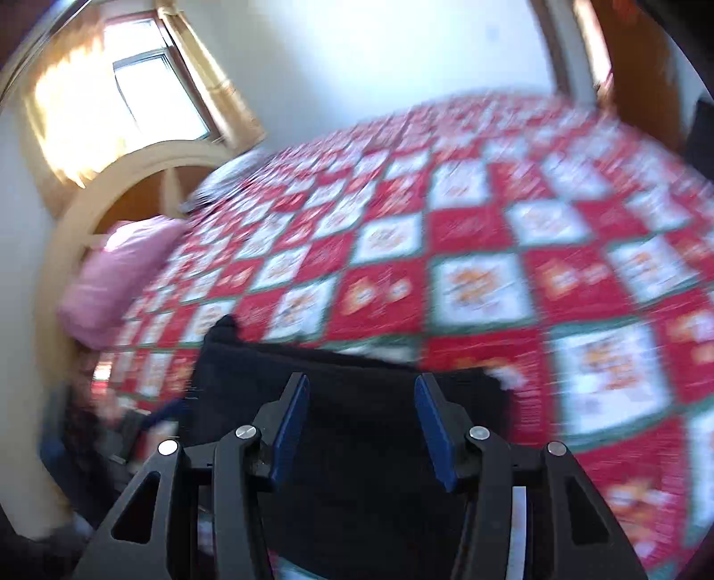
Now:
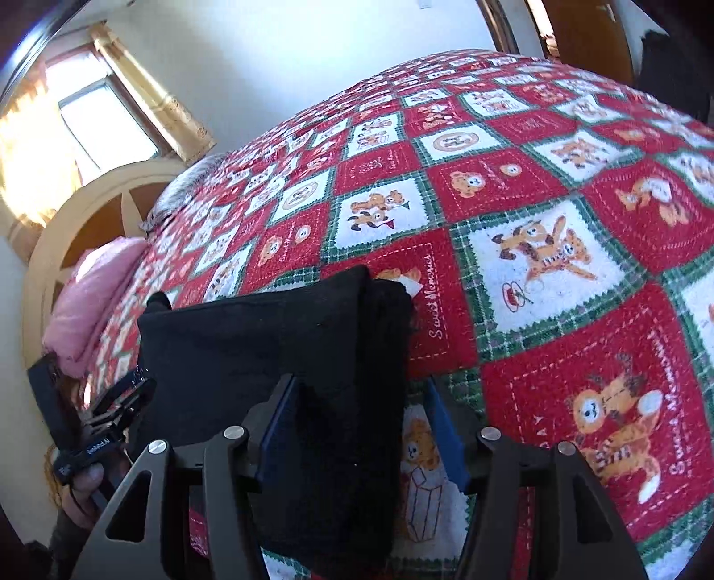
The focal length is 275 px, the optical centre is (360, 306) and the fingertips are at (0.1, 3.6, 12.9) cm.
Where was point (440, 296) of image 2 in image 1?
[538, 396]
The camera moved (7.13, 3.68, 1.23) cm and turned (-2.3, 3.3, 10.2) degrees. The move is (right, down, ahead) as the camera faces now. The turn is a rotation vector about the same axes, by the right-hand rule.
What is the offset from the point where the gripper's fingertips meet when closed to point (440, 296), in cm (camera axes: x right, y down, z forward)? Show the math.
In image 1: (538, 396)
Lens distortion: too large to triangulate
Estimated depth ≈ 14.1 cm
Right of the camera = (x - centre x) · depth / focal length = (440 - 360) · 14.1 / 275 = 4.1 cm
Down from the camera = (y - centre y) · depth / focal length = (296 - 306) · 14.1 / 275 = -0.5 cm
Offset = (right, down, depth) - fingertips = (4.1, -0.5, 14.1) - (0.1, 3.6, 12.9) = (4.0, -4.1, 1.2) cm
Between the fingers? no
